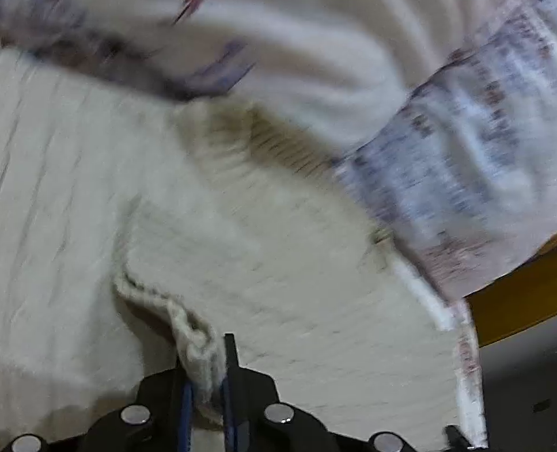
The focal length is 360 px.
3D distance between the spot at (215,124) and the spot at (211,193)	3.7 cm
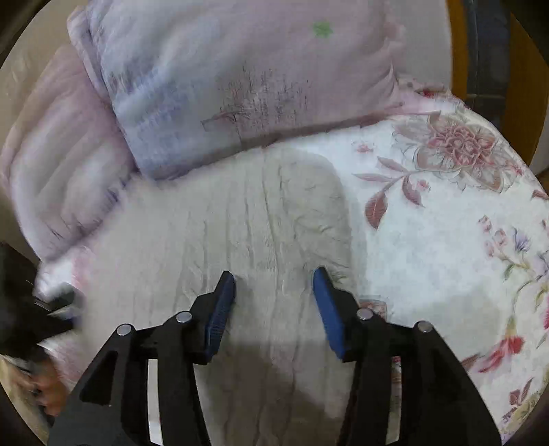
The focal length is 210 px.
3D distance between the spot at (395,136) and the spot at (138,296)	32.9 cm
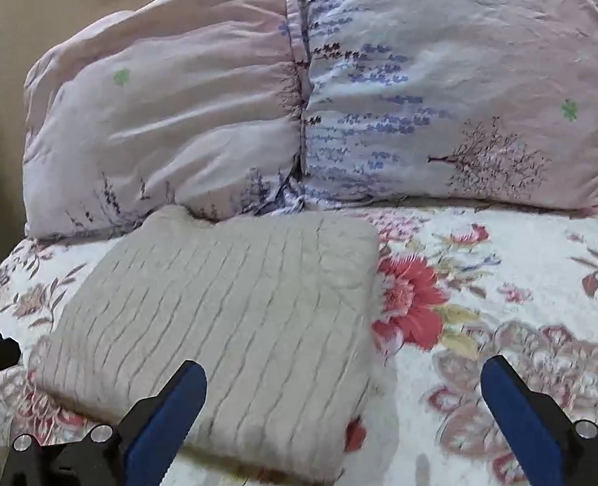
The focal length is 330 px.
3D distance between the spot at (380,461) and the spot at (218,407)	8.6 cm
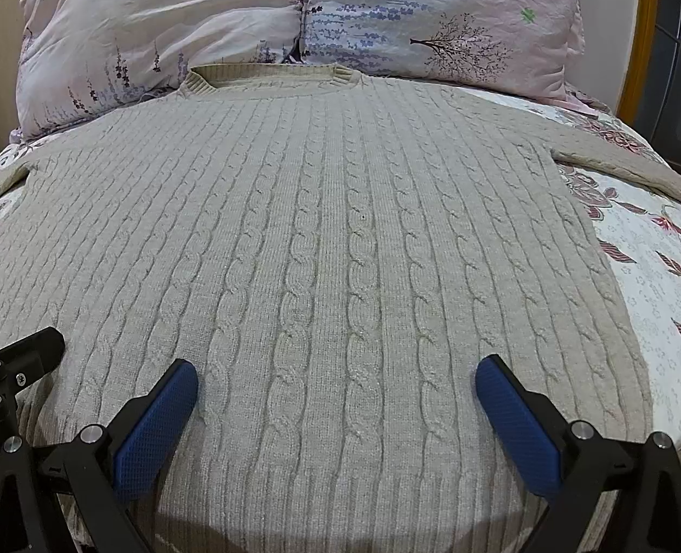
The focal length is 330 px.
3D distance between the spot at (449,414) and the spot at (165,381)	9.3 cm
